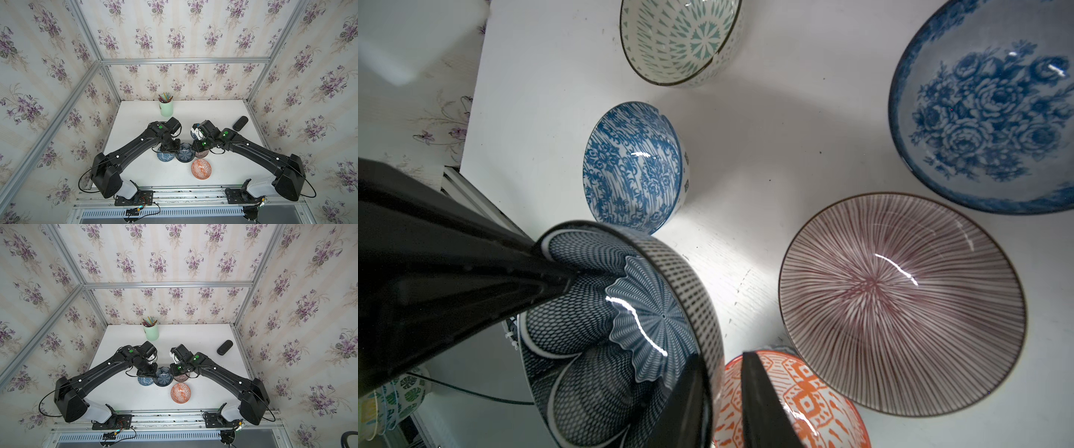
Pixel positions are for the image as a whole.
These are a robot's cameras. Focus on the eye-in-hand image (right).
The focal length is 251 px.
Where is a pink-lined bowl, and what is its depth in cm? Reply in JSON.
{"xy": [900, 303], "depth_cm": 17.1}
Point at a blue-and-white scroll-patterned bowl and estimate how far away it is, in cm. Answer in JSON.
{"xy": [633, 167], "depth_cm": 28.0}
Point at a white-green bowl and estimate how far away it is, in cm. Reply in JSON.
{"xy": [680, 39], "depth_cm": 25.5}
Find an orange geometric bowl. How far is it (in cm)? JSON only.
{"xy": [803, 398], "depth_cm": 21.8}
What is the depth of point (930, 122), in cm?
17.4
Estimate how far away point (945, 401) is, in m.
0.128
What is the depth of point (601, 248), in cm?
12.3
